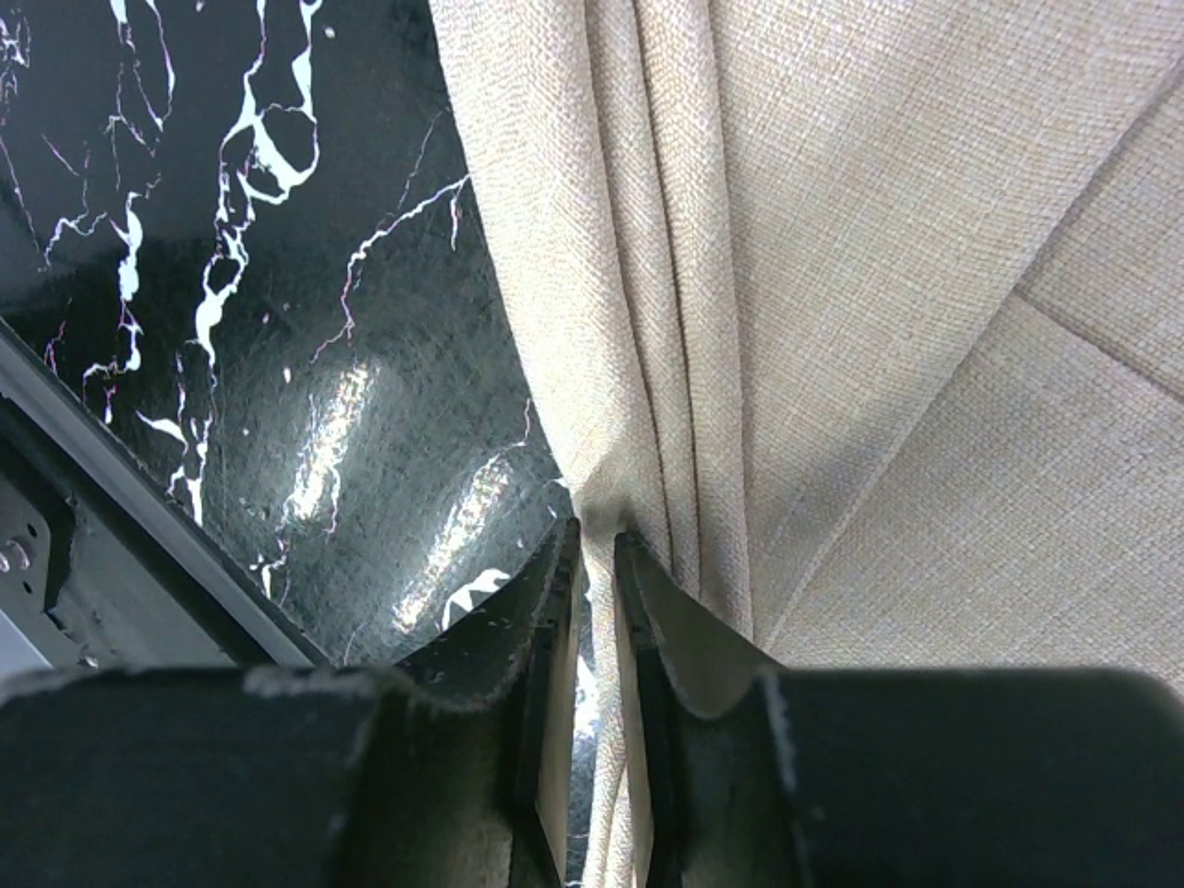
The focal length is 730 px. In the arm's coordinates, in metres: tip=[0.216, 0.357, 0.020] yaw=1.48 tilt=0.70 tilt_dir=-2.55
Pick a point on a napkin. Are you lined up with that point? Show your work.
Napkin: at (870, 315)
Going straight down, the gripper lands at: (593, 544)
Error right in the picture ≈ 0.049 m
Error up in the picture ≈ 0.050 m
Picture right, in the arm's axes = (cos(yaw), sin(yaw)) = (cos(1.48), sin(1.48)) = (0.091, 0.996)
Picture up, in the arm's axes = (-sin(yaw), cos(yaw)) = (-0.996, 0.091)
Move = error right · picture right + error up · picture up = 0.049 · (0.091, 0.996) + 0.050 · (-0.996, 0.091) = (-0.045, 0.053) m
New position = tip + move = (0.216, 0.357) + (-0.045, 0.053) = (0.171, 0.410) m
Distance to move = √((-0.045)² + 0.053²) = 0.070 m
Lined up (within 0.02 m)? 0.070 ≥ 0.02, so no
